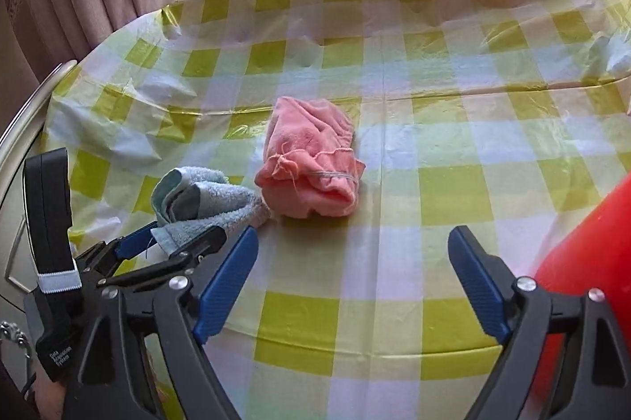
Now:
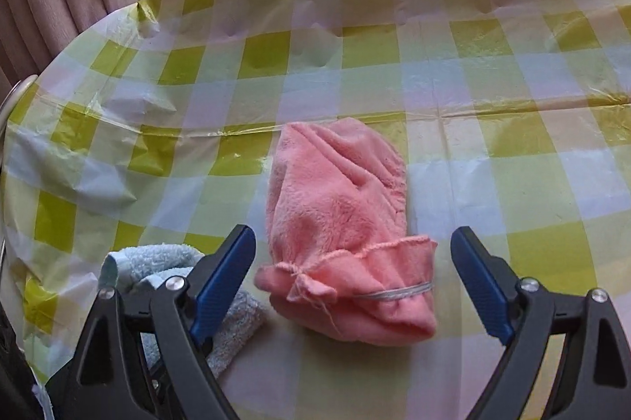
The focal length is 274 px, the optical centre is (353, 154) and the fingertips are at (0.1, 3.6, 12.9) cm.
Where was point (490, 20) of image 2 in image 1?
[436, 32]
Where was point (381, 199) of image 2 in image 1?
[332, 137]
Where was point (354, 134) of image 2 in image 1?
[322, 106]
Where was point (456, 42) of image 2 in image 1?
[407, 49]
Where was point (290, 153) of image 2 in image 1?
[280, 111]
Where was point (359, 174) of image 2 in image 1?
[321, 124]
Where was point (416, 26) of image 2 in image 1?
[378, 38]
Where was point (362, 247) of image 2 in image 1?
[315, 154]
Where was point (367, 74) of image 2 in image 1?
[339, 72]
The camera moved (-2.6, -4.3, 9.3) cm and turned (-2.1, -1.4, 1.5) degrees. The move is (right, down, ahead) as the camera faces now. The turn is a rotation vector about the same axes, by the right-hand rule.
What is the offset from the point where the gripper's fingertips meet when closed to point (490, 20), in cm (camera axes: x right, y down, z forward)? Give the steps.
In image 1: (436, 32)
Lens distortion: too large to triangulate
Depth ≈ 23.9 cm
Right of the camera ≈ 14.6 cm
Down from the camera ≈ -14.3 cm
From the fingertips = (right, down, depth) − fingertips = (14.6, -14.3, 23.9) − (0.1, 3.6, 12.9) = (14.5, -17.9, 11.0) cm
Between the fingers? no
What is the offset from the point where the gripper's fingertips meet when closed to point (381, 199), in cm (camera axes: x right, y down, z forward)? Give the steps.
In image 1: (332, 137)
Lens distortion: small
Corrected for the turn = (332, 137) rotated by (2.1, 1.4, -1.5) degrees = (338, 127)
Disparity in y = 127 − 199 = -72 px
Pixels from centre = 127 − 154 = -27 px
Depth = (focal length × move down − pixels from centre × move ahead) ÷ disparity = (274 × (-4.3) − (-27) × 9.3) ÷ (-72) = (-1178.2 − (-251.1)) ÷ (-72) = -927.1 ÷ (-72) = 12.9 cm
Right of the camera = (x − centre x) × depth ÷ focal length = (381 − 353) × 12.9 ÷ 274 = 1.3 cm
Down from the camera = (y − centre y) × depth ÷ focal length = (199 − 154) × 12.9 ÷ 274 = 2.1 cm
From the fingertips = (right, down, depth) − fingertips = (1.3, 2.1, 12.9) − (0.1, 3.6, 12.9) = (1.2, -1.5, 0.0) cm
Between the fingers? maybe
